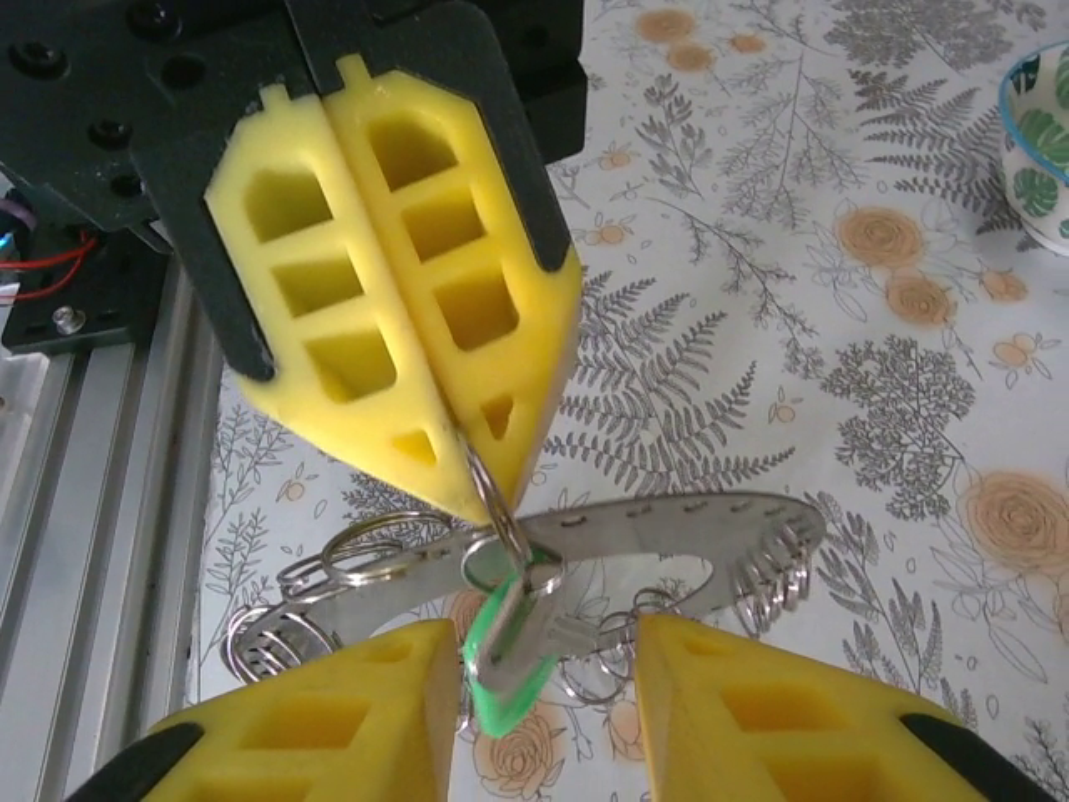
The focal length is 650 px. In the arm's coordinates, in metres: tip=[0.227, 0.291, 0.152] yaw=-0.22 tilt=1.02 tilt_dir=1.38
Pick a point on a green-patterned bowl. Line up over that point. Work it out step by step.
Green-patterned bowl: at (1033, 92)
Going straight down, the gripper lands at: (566, 745)
Gap right in the image ≈ 0.227 m
Gap up in the image ≈ 0.260 m
Image right, in the arm's axes = (cos(yaw), sin(yaw)) = (cos(-0.22), sin(-0.22)) = (0.976, -0.218)
Image up, in the arm's axes = (-sin(yaw), cos(yaw)) = (0.218, 0.976)
Move = gap right · image right + gap up · image up = 0.227 · (0.976, -0.218) + 0.260 · (0.218, 0.976) = (0.278, 0.204) m
Goal = tip + move = (0.227, 0.291) + (0.278, 0.204) = (0.505, 0.495) m
Distance to move = √(0.278² + 0.204²) = 0.345 m
Lined up before the move (within 0.02 m)? 0.345 ≥ 0.02, so no
